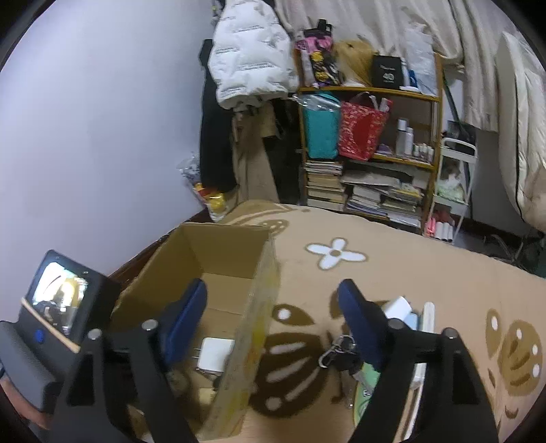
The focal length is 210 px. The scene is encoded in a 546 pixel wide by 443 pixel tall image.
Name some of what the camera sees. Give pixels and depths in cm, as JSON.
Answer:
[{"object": "rug", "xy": [392, 245], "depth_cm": 36.9}]

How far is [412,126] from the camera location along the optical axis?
849mm

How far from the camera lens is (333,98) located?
2.672ft

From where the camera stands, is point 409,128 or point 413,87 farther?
point 409,128

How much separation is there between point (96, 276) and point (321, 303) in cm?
27.5

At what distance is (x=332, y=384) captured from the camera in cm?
18.6

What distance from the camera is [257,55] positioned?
2.003ft

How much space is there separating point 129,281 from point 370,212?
4.537 feet

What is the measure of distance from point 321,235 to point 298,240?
0.161 ft

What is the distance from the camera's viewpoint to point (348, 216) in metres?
0.48

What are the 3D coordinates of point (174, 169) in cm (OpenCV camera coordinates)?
(-55.9, -31.9, 106.7)

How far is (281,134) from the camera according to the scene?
1.09 meters

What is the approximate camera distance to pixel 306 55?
709 mm

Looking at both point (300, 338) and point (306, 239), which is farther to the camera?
point (306, 239)

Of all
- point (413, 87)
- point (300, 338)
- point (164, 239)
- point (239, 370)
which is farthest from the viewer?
point (164, 239)

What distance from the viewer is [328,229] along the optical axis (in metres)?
0.44

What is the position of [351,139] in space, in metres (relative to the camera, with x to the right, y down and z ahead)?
(0.347, -0.382, 0.826)

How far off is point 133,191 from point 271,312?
3.304 feet
